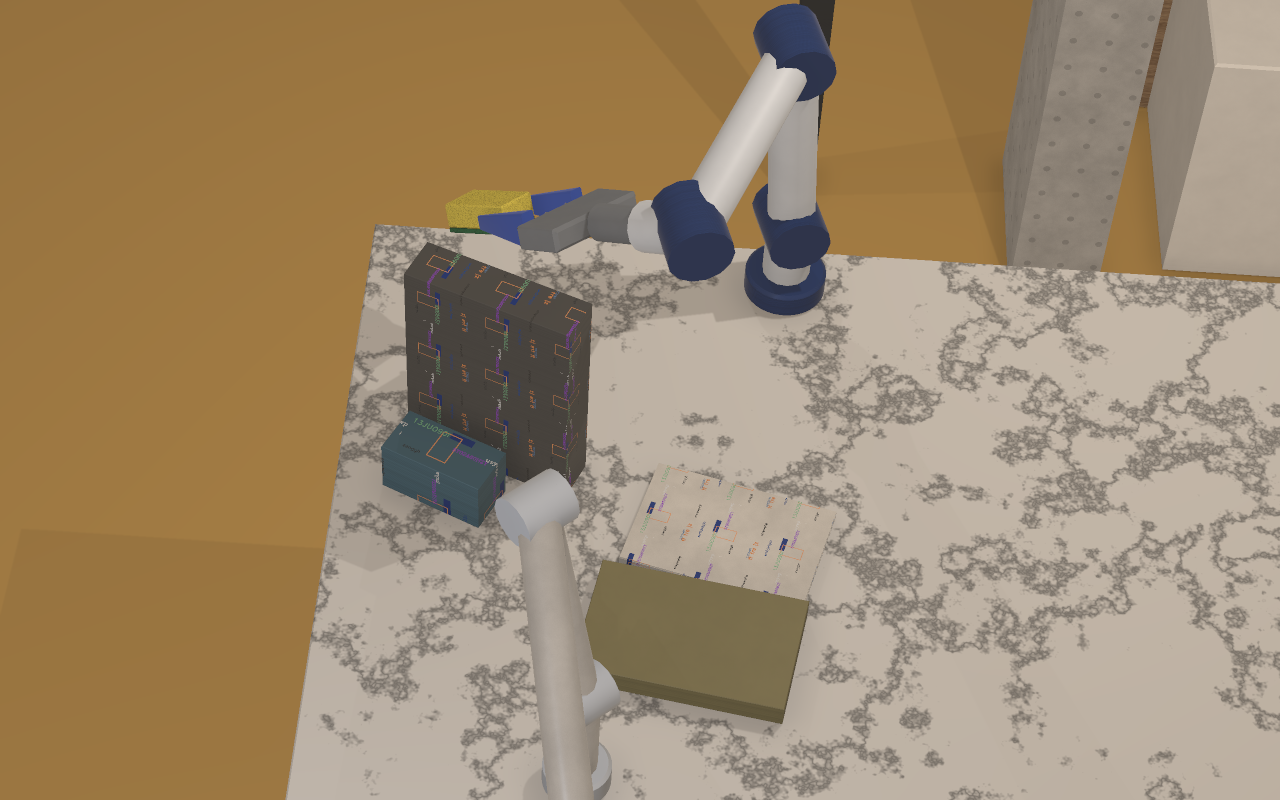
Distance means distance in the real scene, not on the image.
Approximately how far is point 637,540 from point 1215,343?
2.586ft

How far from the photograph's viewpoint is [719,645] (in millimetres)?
3185

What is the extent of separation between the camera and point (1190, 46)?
174.20 inches

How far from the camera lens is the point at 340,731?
312.4cm

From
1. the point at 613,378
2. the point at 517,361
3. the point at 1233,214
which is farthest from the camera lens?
the point at 1233,214

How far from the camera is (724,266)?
3.161 metres

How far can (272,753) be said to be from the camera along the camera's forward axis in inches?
153.10

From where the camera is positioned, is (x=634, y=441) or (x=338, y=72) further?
(x=338, y=72)

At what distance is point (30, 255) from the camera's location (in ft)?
14.661

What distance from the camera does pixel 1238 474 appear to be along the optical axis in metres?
3.414

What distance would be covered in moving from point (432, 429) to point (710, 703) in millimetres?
463

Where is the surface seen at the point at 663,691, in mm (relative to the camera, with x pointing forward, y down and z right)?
(3157, 319, 26)

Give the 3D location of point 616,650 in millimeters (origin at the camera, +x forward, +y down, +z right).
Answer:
(3175, 276, -26)

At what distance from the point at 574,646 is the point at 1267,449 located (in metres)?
1.053

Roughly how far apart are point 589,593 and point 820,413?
389 millimetres

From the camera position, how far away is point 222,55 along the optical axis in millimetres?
4782

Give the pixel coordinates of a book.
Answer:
(727,534)

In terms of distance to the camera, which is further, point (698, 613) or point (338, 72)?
point (338, 72)
